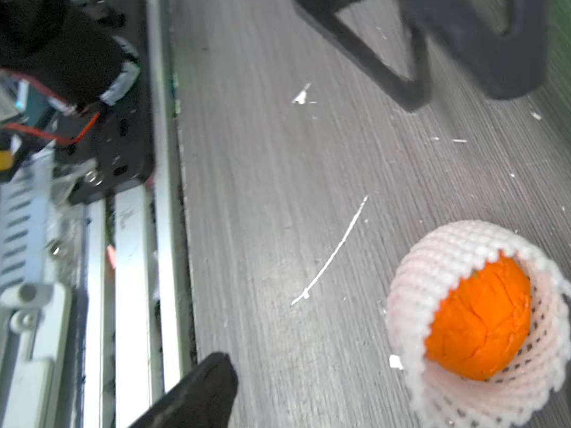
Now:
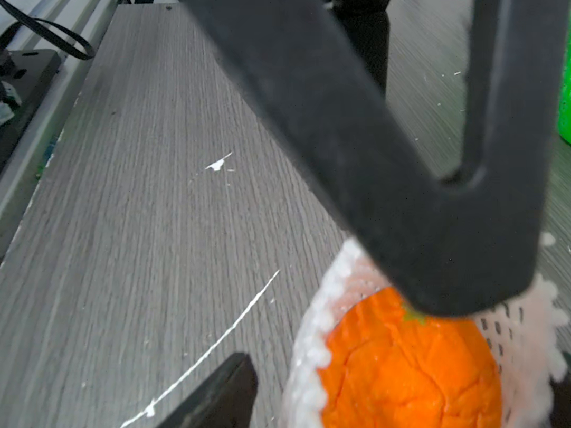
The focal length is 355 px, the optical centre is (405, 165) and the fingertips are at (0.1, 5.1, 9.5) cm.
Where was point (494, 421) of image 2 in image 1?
[521, 337]
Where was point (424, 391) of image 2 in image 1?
[474, 324]
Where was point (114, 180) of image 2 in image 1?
[228, 120]
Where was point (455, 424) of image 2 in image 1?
[494, 342]
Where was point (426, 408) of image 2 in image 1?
[475, 334]
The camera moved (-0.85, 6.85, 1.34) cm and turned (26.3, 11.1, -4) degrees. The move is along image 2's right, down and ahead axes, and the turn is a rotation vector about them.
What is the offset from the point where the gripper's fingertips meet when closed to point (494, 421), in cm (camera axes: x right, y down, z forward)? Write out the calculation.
Same point in image 1: (521, 337)
Lens distortion: small
Without the rotation = (521, 337) rotated by (-26.3, -11.1, 4) degrees = (458, 612)
Shift in y = 612 − 421 = 191 px
Pixels from centre = 612 − 165 = 447 px
Depth = (focal length × move down − pixels from centre × move ahead) ÷ shift = (355 × 6.85 − 447 × 1.34) ÷ 191 = (2431.75 − 598.98) ÷ 191 = 1832.77 ÷ 191 = 9.6 cm
Right of the camera ≈ 2.4 cm
Down from the camera ≈ 6.4 cm
Offset = (right, down, depth) − fingertips = (2.4, 6.4, 9.6) − (0.1, 5.1, 9.5) = (2.3, 1.3, 0.1) cm
If I closed now, would that point be between the fingertips? maybe
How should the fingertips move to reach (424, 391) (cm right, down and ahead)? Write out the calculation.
Same point in image 1: (474, 324)
Lens distortion: small
Without the rotation = (474, 324) rotated by (-26.3, -11.1, 4) degrees = (394, 592)
Shift in y = 592 − 391 = 201 px
Pixels from centre = 592 − 165 = 427 px
Depth = (focal length × move down − pixels from centre × move ahead) ÷ shift = (355 × 6.85 − 427 × 1.34) ÷ 201 = (2431.75 − 572.18) ÷ 201 = 1859.57 ÷ 201 = 9.3 cm
Right of the camera ≈ 0.5 cm
Down from the camera ≈ 5.5 cm
Offset = (right, down, depth) − fingertips = (0.5, 5.5, 9.3) − (0.1, 5.1, 9.5) = (0.4, 0.4, -0.2) cm
If I closed now, would that point be between the fingertips? yes
